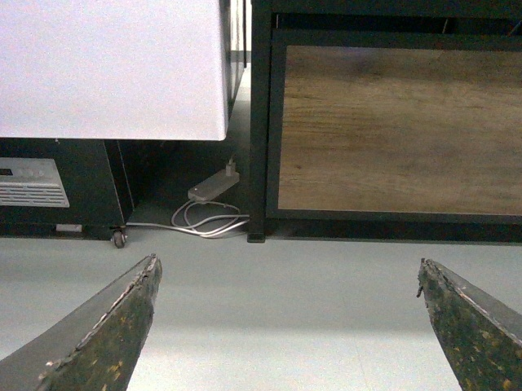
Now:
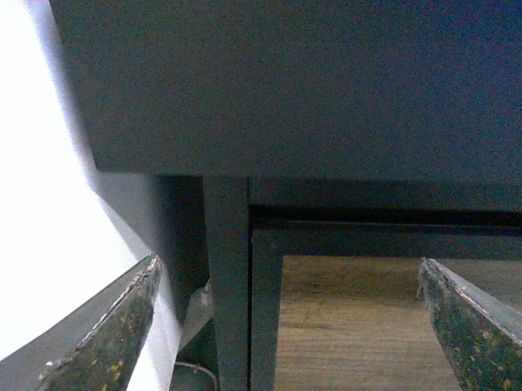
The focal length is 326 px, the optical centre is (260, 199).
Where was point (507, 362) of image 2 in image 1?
on the gripper
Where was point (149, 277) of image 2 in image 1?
on the gripper
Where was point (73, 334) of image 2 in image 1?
on the gripper
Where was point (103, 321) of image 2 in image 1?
on the gripper
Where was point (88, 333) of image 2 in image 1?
on the gripper
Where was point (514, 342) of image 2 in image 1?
on the gripper
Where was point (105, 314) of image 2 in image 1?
on the gripper
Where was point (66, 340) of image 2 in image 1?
on the gripper
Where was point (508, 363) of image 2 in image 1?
on the gripper
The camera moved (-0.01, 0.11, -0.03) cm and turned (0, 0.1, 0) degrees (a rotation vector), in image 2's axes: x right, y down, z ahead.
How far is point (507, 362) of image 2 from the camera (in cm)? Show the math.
Match in image 1: it moves with the camera, so can't triangulate
Estimated depth: about 6.9 cm
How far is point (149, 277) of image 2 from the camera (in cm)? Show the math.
Match in image 1: it moves with the camera, so can't triangulate
Estimated depth: about 9.1 cm
